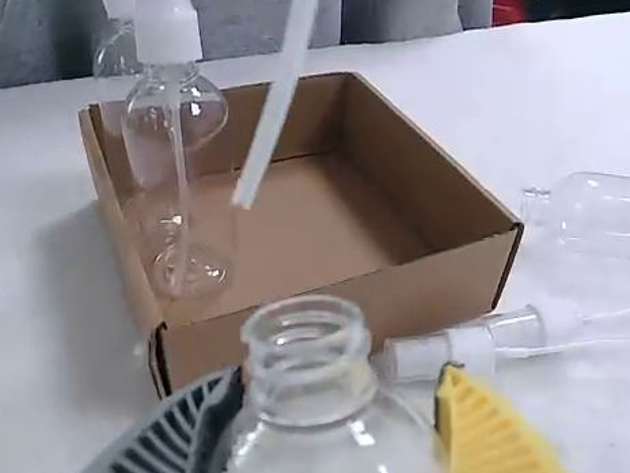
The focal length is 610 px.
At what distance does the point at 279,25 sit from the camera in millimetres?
472

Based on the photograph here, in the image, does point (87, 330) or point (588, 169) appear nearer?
point (87, 330)

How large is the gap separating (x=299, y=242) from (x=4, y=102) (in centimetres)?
24.4

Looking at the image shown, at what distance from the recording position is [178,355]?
0.216m

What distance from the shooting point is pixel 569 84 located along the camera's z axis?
46.3cm

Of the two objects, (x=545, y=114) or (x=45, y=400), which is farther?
(x=545, y=114)

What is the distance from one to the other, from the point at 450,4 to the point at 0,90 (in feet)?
1.170

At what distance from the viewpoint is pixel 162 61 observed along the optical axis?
8.84 inches

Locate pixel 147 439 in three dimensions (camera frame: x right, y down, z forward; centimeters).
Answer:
(-2.7, 3.2, 9.6)

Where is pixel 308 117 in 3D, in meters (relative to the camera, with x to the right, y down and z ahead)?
(-0.004, -0.070, 0.364)

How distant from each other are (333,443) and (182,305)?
0.642 ft

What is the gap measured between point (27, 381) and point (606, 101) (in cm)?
41.2

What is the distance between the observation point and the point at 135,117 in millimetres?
240

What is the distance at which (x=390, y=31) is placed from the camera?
0.519 m

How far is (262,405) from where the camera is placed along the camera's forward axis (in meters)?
0.099

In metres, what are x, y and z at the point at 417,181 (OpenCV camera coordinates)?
(0.053, -0.028, 0.317)

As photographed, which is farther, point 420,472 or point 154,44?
point 154,44

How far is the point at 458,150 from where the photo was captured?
1.286ft

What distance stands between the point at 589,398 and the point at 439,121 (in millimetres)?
220

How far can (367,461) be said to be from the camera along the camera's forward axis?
0.318ft

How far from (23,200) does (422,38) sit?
33.7cm

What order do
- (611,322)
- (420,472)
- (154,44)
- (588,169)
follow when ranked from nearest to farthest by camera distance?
(420,472) < (154,44) < (611,322) < (588,169)

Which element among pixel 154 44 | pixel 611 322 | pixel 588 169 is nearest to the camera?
pixel 154 44
